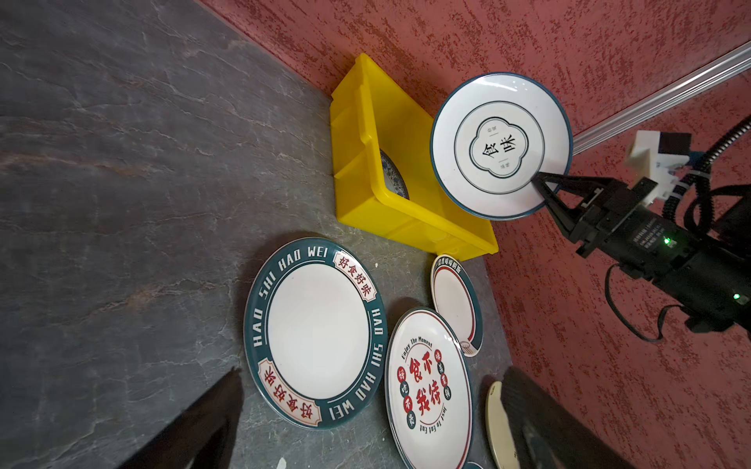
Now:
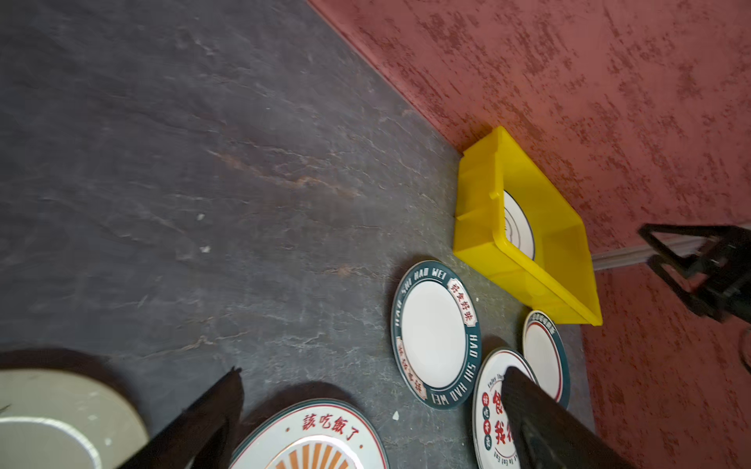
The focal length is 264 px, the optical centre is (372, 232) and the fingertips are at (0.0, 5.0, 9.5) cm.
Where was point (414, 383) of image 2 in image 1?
[300, 409]
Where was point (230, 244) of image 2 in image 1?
out of view
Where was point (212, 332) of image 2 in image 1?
out of view
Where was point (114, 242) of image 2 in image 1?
out of view
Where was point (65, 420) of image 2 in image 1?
out of view
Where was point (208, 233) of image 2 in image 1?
out of view
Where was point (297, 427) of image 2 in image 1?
out of view
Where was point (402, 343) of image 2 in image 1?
[272, 365]
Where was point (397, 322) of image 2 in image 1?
[258, 340]
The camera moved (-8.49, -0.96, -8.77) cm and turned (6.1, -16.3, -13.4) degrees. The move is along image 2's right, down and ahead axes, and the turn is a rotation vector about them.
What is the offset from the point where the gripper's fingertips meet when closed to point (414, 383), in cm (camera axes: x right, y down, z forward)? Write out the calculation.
In image 1: (300, 409)
Lens distortion: small
Without the rotation = (300, 409) rotated by (-6.1, 16.3, 13.4) degrees = (331, 427)
Disparity in x = 331 - 414 = -83 px
Pixels from centre = 331 - 372 = -41 px
Depth = (focal length × move right - pixels from centre × move ahead) / disparity = (264 × (-8.49) - (-41) × (-8.77)) / (-83) = (-2241.36 - 359.57) / (-83) = -2600.93 / (-83) = 31.3 cm
Right of the camera ≈ 4.9 cm
Down from the camera ≈ 16.8 cm
From the fingertips = (right, down, depth) - fingertips = (4.9, 16.8, 31.3) - (0.0, 5.0, 9.5) = (4.9, 11.8, 21.8) cm
Would the fingertips close on that exact spot? no
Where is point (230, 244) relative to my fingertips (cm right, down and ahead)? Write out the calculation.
In image 1: out of view, so can't triangulate
Depth by eye ≈ 25.4 cm
Right of the camera = (x - centre x) × depth / focal length = (230 - 372) × 25.4 / 264 = -13.7 cm
Down from the camera = (y - centre y) × depth / focal length = (244 - 232) × 25.4 / 264 = 1.2 cm
From the fingertips = (right, down, depth) - fingertips = (-13.7, 1.2, 25.4) - (0.0, 5.0, 9.5) = (-13.7, -3.8, 15.9) cm
Would the fingertips close on that exact spot? no
